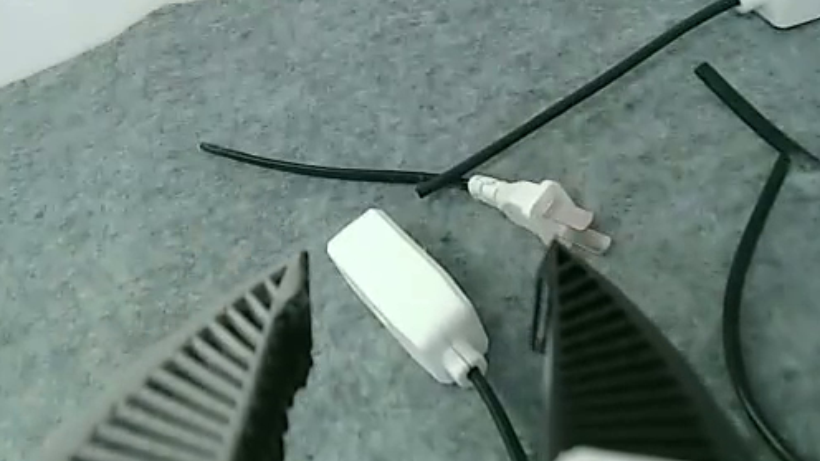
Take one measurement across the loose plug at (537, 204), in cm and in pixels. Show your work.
Real span ≈ 4.1 cm
Endpoints: (498, 179), (607, 249)
Span in pixels = √((607 − 498)² + (249 − 179)²) = 130 px
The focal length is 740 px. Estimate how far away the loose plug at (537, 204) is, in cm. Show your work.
Depth = focal length × real span ÷ span in pixels = 740 × 4.1 ÷ 130 = 23.3 cm
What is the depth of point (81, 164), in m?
0.351
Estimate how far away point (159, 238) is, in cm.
29.7
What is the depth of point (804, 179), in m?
0.218
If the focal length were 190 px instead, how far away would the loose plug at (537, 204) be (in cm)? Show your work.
Depth = focal length × real span ÷ span in pixels = 190 × 4.1 ÷ 130 = 6.0 cm
